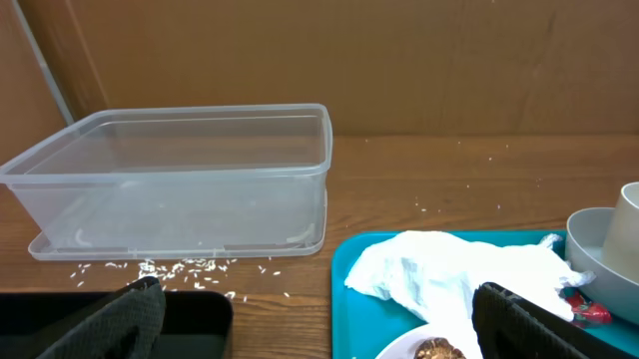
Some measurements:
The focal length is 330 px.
Q: Along the line the hand is pointing, how far ahead of the fingertips does the white napkin at column 424, row 268 lie (inches)?
A: about 5.3 inches
Q: What move in the gripper's own frame would carry the fingertips to the big teal serving tray at column 371, row 320 (inches)?
A: right: 1.7 inches, then down: 5.9 inches, then forward: 4.7 inches
Q: What's the distance between the gripper's fingertips and the white shallow bowl at column 611, row 290 (inches)?
A: about 11.2 inches
Q: How far apart sideways are the gripper tips and the white napkin at column 424, row 268, and in what direction (inches)?
A: right: 3.3 inches
